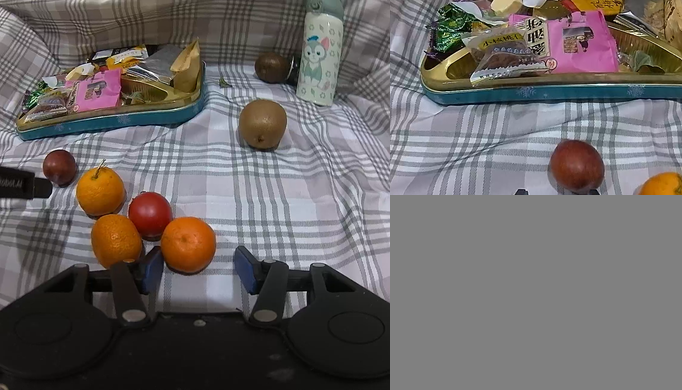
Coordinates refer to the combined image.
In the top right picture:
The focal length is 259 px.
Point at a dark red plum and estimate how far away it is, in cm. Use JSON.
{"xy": [576, 167], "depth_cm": 16.8}
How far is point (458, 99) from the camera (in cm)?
22.5
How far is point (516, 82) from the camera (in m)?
0.219
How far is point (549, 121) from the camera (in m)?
0.219
